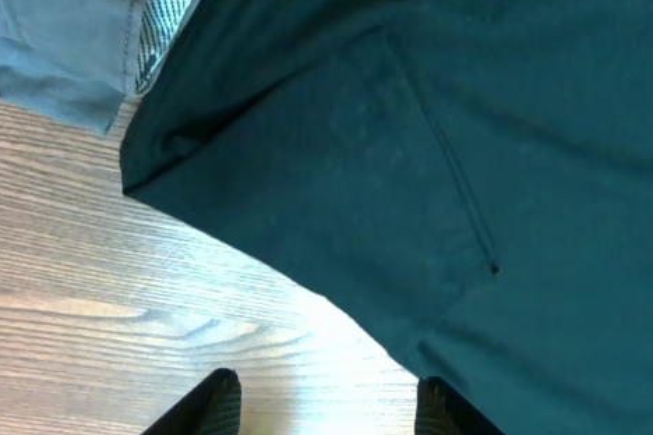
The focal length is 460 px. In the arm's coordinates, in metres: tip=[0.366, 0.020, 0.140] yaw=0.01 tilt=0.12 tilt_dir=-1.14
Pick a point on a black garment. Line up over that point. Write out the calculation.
Black garment: pixel (476, 148)
Going straight down, the gripper lands at: (315, 139)
Offset right in the image ~ 0.080 m
Offset up in the image ~ -0.005 m
Image right, in the arm's axes = (cos(yaw), sin(yaw)) = (cos(0.01), sin(0.01)) = (1.000, 0.010)
Image up, in the arm's axes = (-sin(yaw), cos(yaw)) = (-0.010, 1.000)
Move = offset right * image right + offset up * image up = 0.080 * (1.000, 0.010) + (-0.005) * (-0.010, 1.000) = (0.080, -0.004) m
New position = tip + move = (0.366, 0.020) + (0.080, -0.004) = (0.446, 0.016) m
Distance to move = sqrt(0.080**2 + (-0.004)**2) = 0.080 m
Already lined up (within 0.02 m)? 0.080 >= 0.02, so no
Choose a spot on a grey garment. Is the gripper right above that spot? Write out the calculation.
Grey garment: pixel (57, 43)
Going straight down, the gripper lands at: (315, 139)
Offset right in the image ~ -0.079 m
Offset up in the image ~ 0.054 m
Image right, in the arm's axes = (cos(yaw), sin(yaw)) = (cos(0.01), sin(0.01)) = (1.000, 0.010)
Image up, in the arm's axes = (-sin(yaw), cos(yaw)) = (-0.010, 1.000)
Move = offset right * image right + offset up * image up = -0.079 * (1.000, 0.010) + 0.054 * (-0.010, 1.000) = (-0.080, 0.053) m
New position = tip + move = (0.366, 0.020) + (-0.080, 0.053) = (0.286, 0.073) m
Distance to move = sqrt((-0.080)**2 + 0.053**2) = 0.096 m
Lined up (within 0.02 m)? 0.096 >= 0.02, so no
